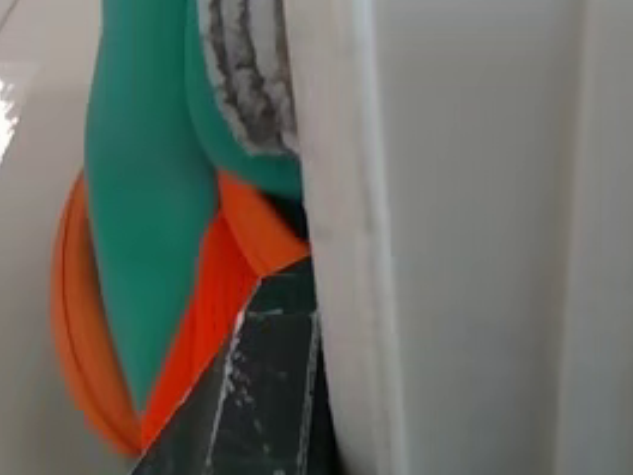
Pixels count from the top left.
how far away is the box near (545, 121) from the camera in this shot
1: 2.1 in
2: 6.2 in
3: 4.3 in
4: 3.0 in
1: 2.1 in
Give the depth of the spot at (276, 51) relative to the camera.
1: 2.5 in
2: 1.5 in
1: 2.5 in
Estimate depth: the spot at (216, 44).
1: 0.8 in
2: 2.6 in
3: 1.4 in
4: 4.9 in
2: 2.6 in
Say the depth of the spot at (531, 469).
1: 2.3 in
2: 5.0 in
1: 2.3 in
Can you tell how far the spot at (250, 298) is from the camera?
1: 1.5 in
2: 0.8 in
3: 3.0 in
3: 3.0 in
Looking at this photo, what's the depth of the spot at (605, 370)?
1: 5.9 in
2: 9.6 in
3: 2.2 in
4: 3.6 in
3: 2.2 in
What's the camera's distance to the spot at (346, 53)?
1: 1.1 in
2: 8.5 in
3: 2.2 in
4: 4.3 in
3: 2.2 in
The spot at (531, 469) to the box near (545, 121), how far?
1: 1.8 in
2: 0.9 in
2: 0.9 in
